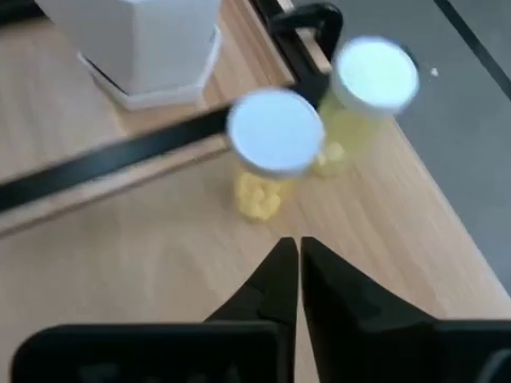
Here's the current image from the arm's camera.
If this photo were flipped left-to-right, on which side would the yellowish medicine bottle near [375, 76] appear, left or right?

left

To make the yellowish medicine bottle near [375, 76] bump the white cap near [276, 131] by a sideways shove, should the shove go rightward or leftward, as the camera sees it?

leftward

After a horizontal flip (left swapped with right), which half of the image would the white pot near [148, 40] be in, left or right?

right

